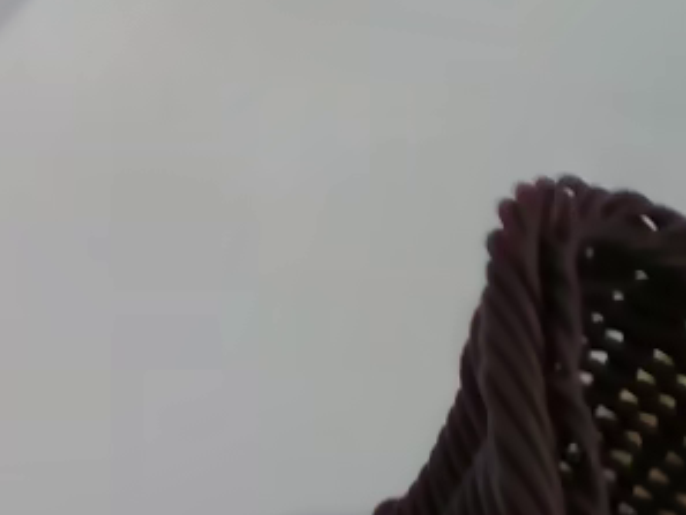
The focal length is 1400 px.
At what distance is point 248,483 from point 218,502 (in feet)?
0.035

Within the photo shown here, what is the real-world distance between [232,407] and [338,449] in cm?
3.6

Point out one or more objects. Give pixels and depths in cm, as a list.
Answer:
- table (95, 359): 44.0 cm

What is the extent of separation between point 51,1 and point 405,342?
230 mm

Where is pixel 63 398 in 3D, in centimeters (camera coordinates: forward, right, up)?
(42.8, -8.6, -4.3)

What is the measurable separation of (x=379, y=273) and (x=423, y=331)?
1.15 inches

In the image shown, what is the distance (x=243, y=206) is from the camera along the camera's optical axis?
0.490m

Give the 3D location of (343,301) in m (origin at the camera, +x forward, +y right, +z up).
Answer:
(0.459, 0.000, -0.014)

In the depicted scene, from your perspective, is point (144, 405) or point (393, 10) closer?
point (144, 405)

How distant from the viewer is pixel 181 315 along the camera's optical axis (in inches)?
17.84

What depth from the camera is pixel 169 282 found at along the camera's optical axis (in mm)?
464

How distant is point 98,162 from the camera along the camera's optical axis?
0.508 m

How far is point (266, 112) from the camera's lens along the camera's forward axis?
1.733 ft

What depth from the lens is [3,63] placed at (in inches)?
21.51

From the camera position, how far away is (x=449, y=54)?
0.554 m

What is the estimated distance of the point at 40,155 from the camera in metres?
0.510
